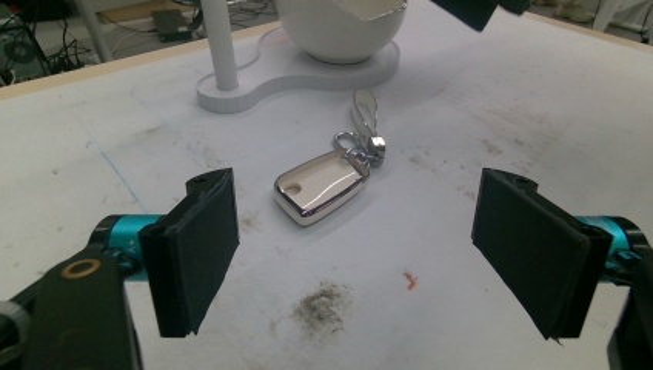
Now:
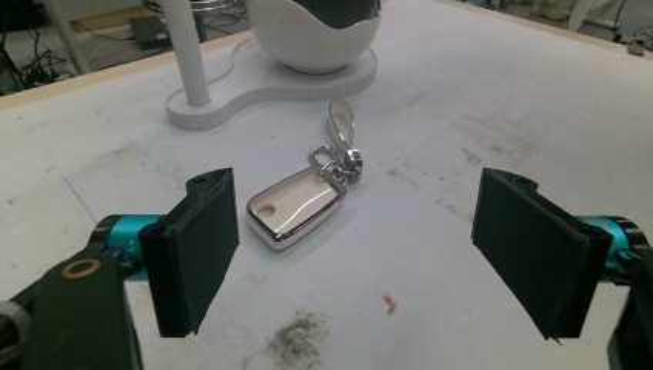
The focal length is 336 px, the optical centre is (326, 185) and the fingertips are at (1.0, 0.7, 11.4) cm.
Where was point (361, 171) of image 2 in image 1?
[384, 156]
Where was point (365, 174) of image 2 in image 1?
[388, 160]
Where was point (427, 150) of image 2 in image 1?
[448, 140]
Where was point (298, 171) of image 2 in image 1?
[323, 154]
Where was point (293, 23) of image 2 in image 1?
[320, 14]
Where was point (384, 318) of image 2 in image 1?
[404, 292]
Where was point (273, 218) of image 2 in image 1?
[299, 196]
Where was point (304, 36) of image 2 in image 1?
[330, 26]
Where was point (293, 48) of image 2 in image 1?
[318, 38]
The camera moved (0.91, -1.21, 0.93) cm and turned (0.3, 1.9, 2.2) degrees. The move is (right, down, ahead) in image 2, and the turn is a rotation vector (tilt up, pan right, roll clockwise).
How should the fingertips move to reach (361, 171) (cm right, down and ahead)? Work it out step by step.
In image 1: (384, 156)
Lens distortion: small
Without the rotation = (384, 156) rotated by (-0.3, -1.9, -2.2) degrees = (371, 156)
Parallax in y = 156 − 171 = -15 px
Pixels from centre = 156 − 185 = -29 px
Depth = (focal length × move down − pixels from centre × move ahead) / parallax = (336 × (-1.21) − (-29) × 0.93) / (-15) = (-406.56 − (-26.97)) / (-15) = -379.59 / (-15) = 25.3 cm
Right of the camera = (x − centre x) × depth / focal length = (361 − 326) × 25.3 / 336 = 2.6 cm
Down from the camera = (y − centre y) × depth / focal length = (171 − 185) × 25.3 / 336 = -1.1 cm
Offset = (right, down, depth) − fingertips = (2.6, -1.1, 25.3) − (1.0, 0.7, 11.4) = (1.6, -1.8, 13.9) cm
Would the fingertips close on that exact spot? no
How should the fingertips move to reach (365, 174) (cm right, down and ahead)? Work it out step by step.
In image 1: (388, 160)
Lens distortion: small
Without the rotation = (388, 160) rotated by (-0.3, -1.9, -2.2) degrees = (376, 160)
Parallax in y = 160 − 174 = -14 px
Pixels from centre = 160 − 185 = -25 px
Depth = (focal length × move down − pixels from centre × move ahead) / parallax = (336 × (-1.21) − (-25) × 0.93) / (-14) = (-406.56 − (-23.25)) / (-14) = -383.31 / (-14) = 27.4 cm
Right of the camera = (x − centre x) × depth / focal length = (365 − 326) × 27.4 / 336 = 3.2 cm
Down from the camera = (y − centre y) × depth / focal length = (174 − 185) × 27.4 / 336 = -0.9 cm
Offset = (right, down, depth) − fingertips = (3.2, -0.9, 27.4) − (1.0, 0.7, 11.4) = (2.2, -1.6, 16.0) cm
Would the fingertips close on that exact spot? no
